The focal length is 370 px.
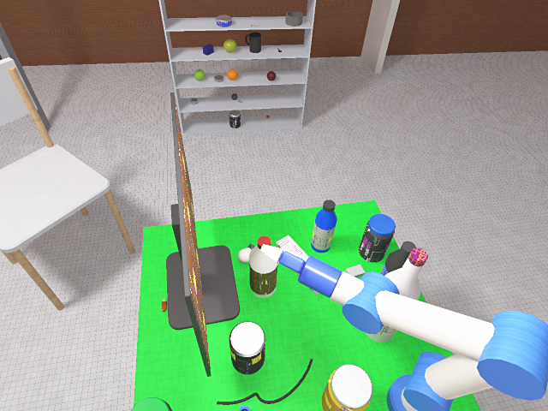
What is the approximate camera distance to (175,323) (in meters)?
0.87

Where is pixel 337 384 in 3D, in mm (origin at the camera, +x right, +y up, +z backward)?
(117, -328, -687)

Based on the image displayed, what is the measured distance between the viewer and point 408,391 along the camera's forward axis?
668 mm

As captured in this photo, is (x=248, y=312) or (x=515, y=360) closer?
(x=515, y=360)

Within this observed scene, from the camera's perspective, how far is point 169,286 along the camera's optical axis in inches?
36.86

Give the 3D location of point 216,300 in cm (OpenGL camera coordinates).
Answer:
(-14.1, -23.3, -91.4)

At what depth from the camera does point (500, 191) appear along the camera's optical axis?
2.21 metres

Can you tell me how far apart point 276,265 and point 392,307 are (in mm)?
296

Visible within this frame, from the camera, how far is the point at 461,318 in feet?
1.83

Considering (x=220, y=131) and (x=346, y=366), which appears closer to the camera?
(x=346, y=366)

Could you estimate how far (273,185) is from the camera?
2.18 m

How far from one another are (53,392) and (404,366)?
1291 mm

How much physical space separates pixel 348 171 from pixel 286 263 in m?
1.67

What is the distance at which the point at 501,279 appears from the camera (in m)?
1.80

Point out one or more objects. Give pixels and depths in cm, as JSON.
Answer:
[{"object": "can", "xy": [247, 347], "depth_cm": 74.0}, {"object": "jar", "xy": [348, 390], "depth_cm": 68.1}]

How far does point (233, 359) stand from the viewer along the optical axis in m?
0.78

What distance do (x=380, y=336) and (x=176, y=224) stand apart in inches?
20.39

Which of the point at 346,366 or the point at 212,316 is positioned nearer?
the point at 346,366
